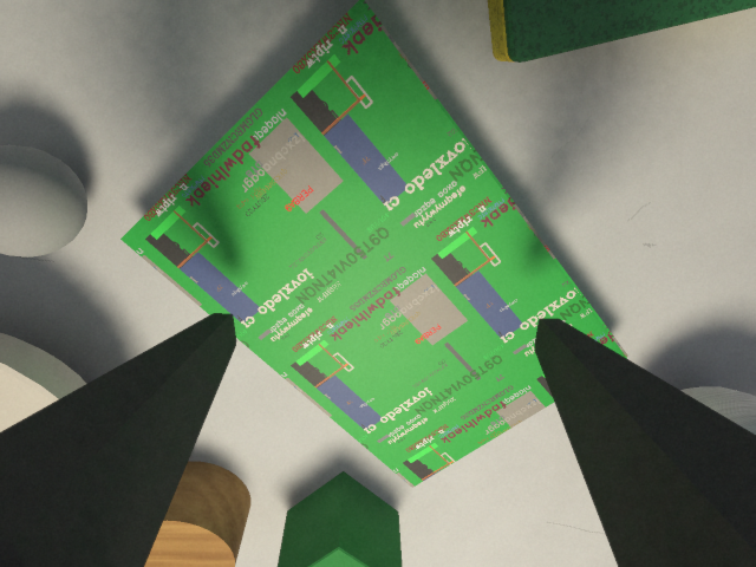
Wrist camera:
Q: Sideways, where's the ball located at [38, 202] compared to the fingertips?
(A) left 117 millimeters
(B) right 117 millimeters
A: A
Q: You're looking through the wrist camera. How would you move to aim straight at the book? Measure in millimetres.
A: left 6 millimeters and up 18 millimeters
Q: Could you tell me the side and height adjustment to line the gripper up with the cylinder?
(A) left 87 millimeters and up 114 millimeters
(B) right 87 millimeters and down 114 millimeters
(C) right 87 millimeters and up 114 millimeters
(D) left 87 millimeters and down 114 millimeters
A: D
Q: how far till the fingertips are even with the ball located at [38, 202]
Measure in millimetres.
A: 6 millimeters
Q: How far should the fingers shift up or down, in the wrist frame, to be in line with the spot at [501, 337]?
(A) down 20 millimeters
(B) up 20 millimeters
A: A
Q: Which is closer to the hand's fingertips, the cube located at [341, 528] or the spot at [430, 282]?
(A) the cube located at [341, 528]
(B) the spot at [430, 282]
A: B
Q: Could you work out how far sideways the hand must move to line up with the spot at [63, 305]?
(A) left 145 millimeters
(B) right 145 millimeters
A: A
